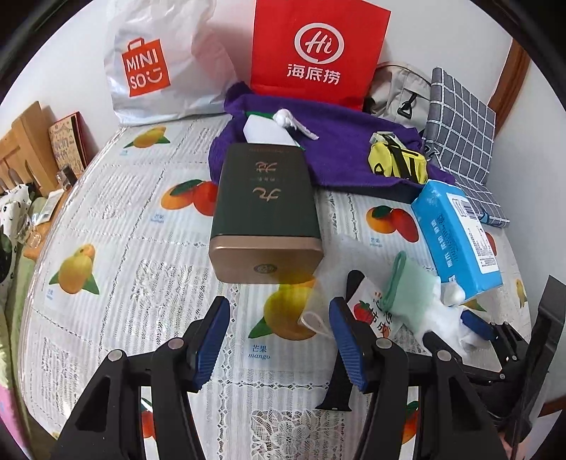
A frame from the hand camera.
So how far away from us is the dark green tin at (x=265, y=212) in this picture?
Around 15.3 cm
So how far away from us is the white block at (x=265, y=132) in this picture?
Around 23.5 cm
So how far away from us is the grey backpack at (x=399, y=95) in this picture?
Around 32.2 cm
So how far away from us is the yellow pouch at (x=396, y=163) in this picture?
Around 27.6 cm
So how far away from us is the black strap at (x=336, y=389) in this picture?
Around 14.8 cm
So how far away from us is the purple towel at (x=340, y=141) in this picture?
Around 32.4 cm
